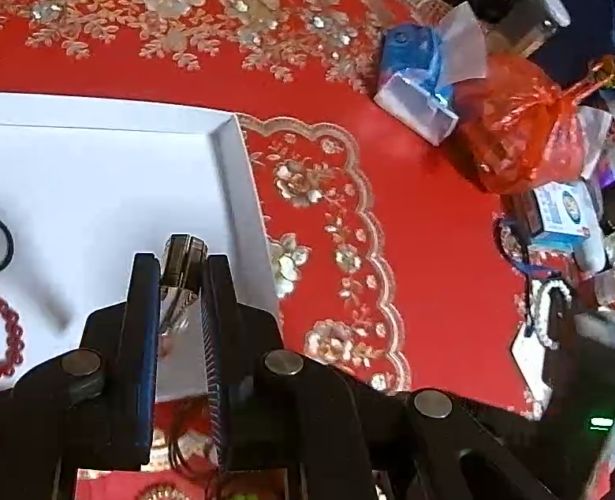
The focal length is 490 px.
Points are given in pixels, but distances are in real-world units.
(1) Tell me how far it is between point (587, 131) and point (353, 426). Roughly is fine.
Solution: Around 78 centimetres, point to point.
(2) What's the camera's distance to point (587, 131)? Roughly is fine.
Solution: The depth is 67 centimetres.
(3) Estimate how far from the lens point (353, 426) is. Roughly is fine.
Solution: Around 7 centimetres.
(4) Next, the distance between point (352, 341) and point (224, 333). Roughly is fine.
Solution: 33 centimetres or so.
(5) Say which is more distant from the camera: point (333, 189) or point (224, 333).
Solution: point (333, 189)
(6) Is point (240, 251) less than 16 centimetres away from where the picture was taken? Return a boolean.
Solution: False
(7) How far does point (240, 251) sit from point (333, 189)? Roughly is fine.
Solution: roughly 12 centimetres
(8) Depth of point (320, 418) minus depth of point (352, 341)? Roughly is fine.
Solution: Approximately -35 centimetres.
